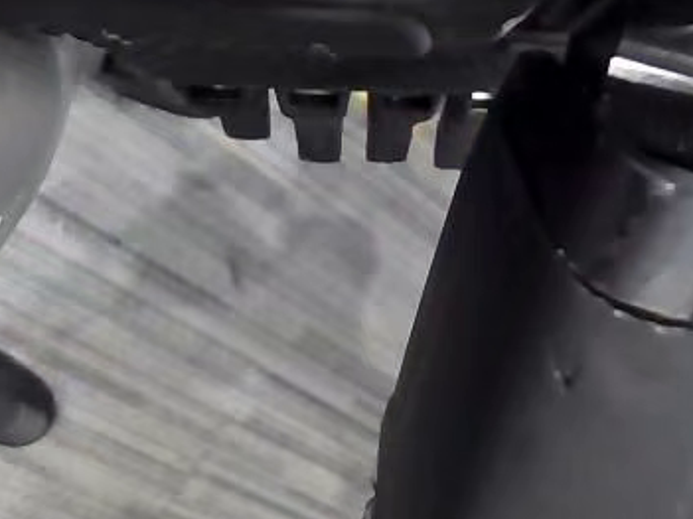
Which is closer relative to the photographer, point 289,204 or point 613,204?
point 613,204

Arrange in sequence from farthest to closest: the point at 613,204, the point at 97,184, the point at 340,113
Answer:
the point at 97,184
the point at 340,113
the point at 613,204

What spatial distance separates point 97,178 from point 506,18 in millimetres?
610

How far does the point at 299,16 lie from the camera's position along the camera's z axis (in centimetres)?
5.3

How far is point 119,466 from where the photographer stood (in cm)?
67.0

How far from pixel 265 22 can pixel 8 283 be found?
63.7 centimetres

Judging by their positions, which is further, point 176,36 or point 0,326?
point 0,326

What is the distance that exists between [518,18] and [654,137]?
0.02 metres

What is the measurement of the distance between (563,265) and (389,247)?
25.87 inches

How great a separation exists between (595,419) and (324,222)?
629 mm

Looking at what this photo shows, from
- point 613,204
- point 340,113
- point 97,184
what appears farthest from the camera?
point 97,184

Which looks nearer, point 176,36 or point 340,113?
point 176,36

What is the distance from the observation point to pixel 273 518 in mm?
741

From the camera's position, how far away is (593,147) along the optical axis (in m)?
0.04

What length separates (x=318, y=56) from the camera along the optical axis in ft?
0.22

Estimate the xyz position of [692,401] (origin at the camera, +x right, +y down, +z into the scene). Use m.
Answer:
(0.027, 0.011, 0.045)

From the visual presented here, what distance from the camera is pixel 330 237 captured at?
678 millimetres

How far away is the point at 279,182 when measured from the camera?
64.8cm

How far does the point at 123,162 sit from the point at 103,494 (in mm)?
363

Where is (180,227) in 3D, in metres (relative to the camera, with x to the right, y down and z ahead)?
(-0.175, -0.032, 0.632)

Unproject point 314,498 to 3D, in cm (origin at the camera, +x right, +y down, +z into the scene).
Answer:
(-4.0, 30.2, 75.2)

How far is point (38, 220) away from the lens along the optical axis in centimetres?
59.6

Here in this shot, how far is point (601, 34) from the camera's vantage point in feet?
0.16
